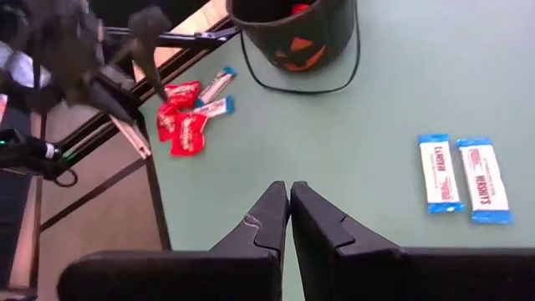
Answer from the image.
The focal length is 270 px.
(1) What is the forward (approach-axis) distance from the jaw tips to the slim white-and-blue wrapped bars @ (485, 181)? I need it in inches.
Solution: 6.5 inches
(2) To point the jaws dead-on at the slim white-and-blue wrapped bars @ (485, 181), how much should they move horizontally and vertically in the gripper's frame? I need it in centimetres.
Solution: Right 22.4 centimetres / down 7.8 centimetres
